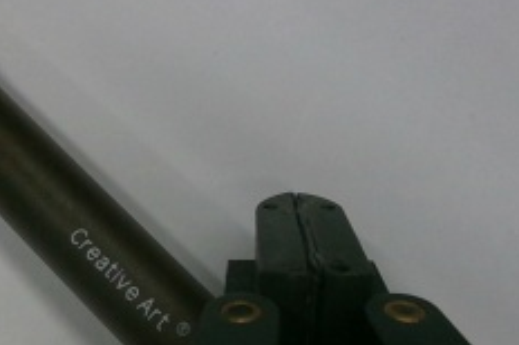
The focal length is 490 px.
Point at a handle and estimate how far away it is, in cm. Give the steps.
Position in the image: (81, 234)
Endpoints: (27, 241), (89, 179)
Size in pixels = sqrt((89 - 27)^2 + (241 - 179)^2) = 88 px
Real size: about 1.5 cm
Depth = focal length * real size / size in pixels = 490 * 1.5 / 88 = 8.4 cm
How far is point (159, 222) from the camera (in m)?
0.118
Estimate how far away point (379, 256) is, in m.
0.124
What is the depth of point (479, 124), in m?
0.144
